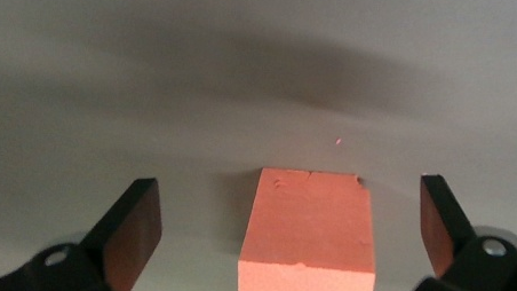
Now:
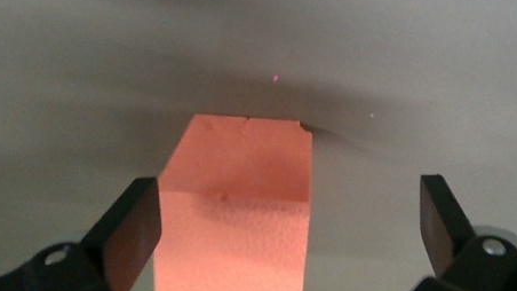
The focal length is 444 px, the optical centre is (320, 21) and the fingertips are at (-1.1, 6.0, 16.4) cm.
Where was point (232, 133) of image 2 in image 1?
[298, 191]
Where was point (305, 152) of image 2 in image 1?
[366, 213]
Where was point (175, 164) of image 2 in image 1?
[253, 230]
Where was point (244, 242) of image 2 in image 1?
out of view
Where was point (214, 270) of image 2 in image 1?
out of view
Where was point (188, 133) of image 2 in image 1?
[259, 192]
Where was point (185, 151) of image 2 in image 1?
[260, 214]
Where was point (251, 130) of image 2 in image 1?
[314, 186]
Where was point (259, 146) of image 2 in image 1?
[323, 206]
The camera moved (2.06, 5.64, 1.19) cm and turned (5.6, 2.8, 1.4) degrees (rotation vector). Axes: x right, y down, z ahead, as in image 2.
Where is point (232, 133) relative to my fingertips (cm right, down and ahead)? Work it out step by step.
Match in image 1: (298, 191)
Lens distortion: small
Without the rotation = (298, 191) rotated by (-5.6, -2.8, -1.4) degrees = (280, 244)
Shift in y = 244 − 133 = 111 px
Pixels from centre = 244 − 21 = 223 px
Depth = (focal length × move down − pixels from centre × move ahead) ÷ shift = (444 × 5.64 − 223 × 1.19) ÷ 111 = (2504.16 − 265.37) ÷ 111 = 2238.79 ÷ 111 = 20.2 cm
Right of the camera = (x − centre x) × depth ÷ focal length = (232 − 320) × 20.2 ÷ 444 = -4.0 cm
Down from the camera = (y − centre y) × depth ÷ focal length = (133 − 21) × 20.2 ÷ 444 = 5.1 cm
From the fingertips = (right, down, depth) − fingertips = (-4.0, 5.1, 20.2) − (-1.1, 6.0, 16.4) = (-2.9, -0.9, 3.8) cm
Between the fingers? no
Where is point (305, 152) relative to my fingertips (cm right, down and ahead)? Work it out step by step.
Match in image 1: (366, 213)
Lens distortion: small
Without the rotation = (366, 213) rotated by (-5.6, -2.8, -1.4) degrees = (351, 265)
Shift in y = 265 − 152 = 113 px
Pixels from centre = 265 − 21 = 244 px
Depth = (focal length × move down − pixels from centre × move ahead) ÷ shift = (444 × 5.64 − 244 × 1.19) ÷ 113 = (2504.16 − 290.36) ÷ 113 = 2213.8 ÷ 113 = 19.6 cm
Right of the camera = (x − centre x) × depth ÷ focal length = (305 − 320) × 19.6 ÷ 444 = -0.7 cm
Down from the camera = (y − centre y) × depth ÷ focal length = (152 − 21) × 19.6 ÷ 444 = 5.8 cm
From the fingertips = (right, down, depth) − fingertips = (-0.7, 5.8, 19.6) − (-1.1, 6.0, 16.4) = (0.4, -0.2, 3.2) cm
Between the fingers? no
